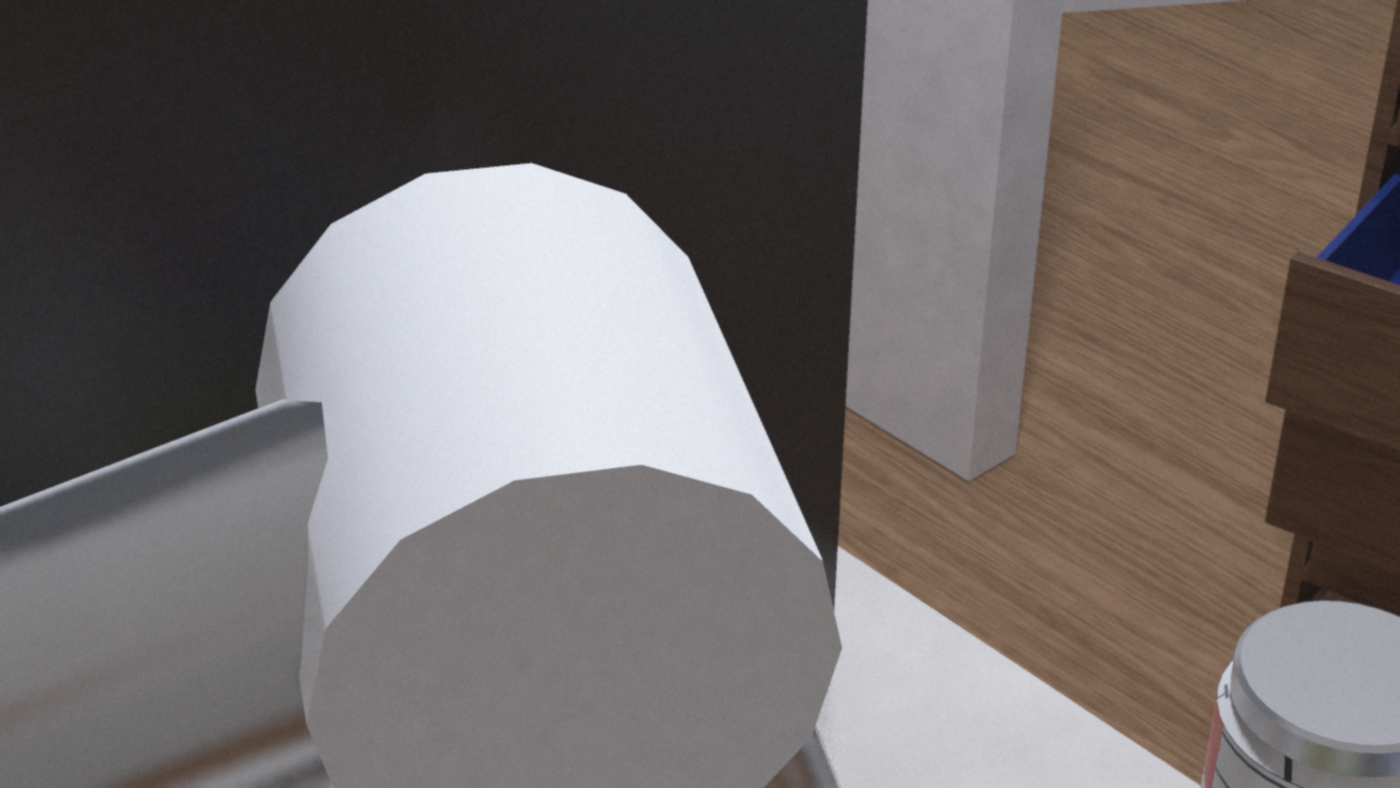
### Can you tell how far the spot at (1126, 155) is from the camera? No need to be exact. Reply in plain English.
3358mm or so.

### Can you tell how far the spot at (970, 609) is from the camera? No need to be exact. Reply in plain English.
2549mm or so.

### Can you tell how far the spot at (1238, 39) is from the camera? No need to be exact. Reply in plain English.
3658mm or so.

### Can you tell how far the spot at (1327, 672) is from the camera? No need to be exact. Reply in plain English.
842mm or so.

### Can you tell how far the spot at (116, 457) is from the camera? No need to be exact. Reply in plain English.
699mm or so.

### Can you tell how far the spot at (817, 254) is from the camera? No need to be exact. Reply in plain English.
945mm or so.

